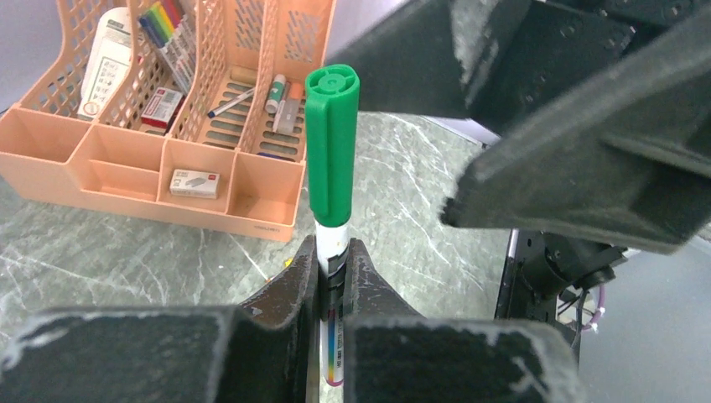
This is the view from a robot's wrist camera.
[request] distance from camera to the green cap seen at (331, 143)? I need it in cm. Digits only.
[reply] 8.2
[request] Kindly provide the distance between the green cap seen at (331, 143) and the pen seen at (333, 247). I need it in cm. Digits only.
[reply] 3.9
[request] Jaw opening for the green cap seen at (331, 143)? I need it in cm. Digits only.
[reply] 1.1
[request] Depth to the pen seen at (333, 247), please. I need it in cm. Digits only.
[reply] 11.0
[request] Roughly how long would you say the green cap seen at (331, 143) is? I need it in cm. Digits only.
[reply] 4.2
